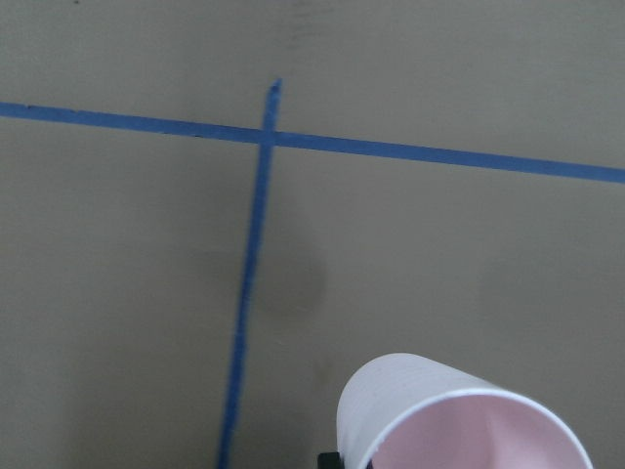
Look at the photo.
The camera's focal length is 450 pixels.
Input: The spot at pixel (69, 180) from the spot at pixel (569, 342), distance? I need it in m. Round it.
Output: 0.36
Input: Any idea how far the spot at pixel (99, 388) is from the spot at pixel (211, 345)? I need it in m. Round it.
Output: 0.08
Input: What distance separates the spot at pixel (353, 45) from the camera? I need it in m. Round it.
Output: 0.32
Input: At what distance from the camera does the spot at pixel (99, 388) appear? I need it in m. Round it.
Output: 0.31
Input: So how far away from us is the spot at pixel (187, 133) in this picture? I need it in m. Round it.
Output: 0.31
